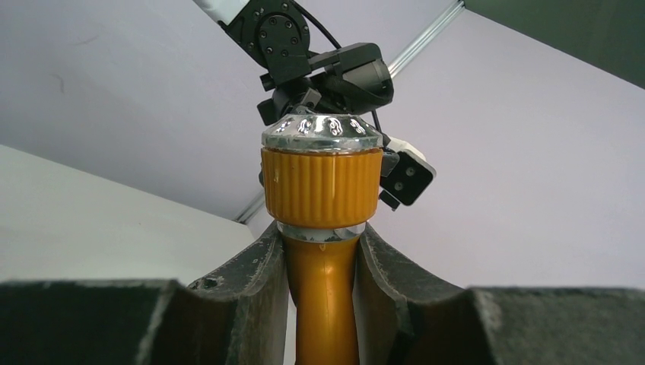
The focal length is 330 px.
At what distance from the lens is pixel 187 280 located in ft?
2.08

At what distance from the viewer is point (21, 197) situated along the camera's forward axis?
493 millimetres

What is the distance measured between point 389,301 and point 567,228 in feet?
2.54

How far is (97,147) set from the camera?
27.31 inches

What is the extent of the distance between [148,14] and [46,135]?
1.012 feet

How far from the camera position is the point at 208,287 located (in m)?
0.07

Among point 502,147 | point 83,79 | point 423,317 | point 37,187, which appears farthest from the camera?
point 502,147

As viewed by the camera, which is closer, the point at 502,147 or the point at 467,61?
the point at 502,147

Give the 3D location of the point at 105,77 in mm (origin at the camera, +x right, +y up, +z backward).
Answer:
(-419, 200, -619)

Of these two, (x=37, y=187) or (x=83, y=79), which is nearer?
(x=37, y=187)

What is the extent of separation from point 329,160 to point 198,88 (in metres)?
0.73

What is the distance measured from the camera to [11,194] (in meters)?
0.48

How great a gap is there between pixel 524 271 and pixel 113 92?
90.8cm

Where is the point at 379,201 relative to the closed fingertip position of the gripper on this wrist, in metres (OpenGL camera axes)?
(0.148, -0.035, -0.731)

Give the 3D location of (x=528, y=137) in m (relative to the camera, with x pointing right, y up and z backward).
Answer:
(0.471, 0.105, -0.755)

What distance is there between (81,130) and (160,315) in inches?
31.08

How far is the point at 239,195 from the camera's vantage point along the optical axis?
3.314 ft

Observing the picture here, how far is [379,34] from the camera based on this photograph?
0.88m

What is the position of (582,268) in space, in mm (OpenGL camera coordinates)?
(500, -168, -631)

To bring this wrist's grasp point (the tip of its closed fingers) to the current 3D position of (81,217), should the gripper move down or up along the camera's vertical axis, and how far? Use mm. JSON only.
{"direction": "down", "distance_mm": 43}

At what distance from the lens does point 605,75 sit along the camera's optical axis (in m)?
0.72

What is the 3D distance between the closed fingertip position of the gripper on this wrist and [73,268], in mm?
494

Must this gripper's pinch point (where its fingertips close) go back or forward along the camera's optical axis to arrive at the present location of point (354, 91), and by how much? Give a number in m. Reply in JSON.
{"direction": "forward", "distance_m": 0.175}

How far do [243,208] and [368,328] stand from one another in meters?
1.00

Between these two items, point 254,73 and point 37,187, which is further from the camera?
point 254,73

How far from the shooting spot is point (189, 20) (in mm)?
634

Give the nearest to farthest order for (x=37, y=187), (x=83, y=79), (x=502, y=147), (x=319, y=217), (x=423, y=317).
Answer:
(x=423, y=317) → (x=319, y=217) → (x=37, y=187) → (x=83, y=79) → (x=502, y=147)
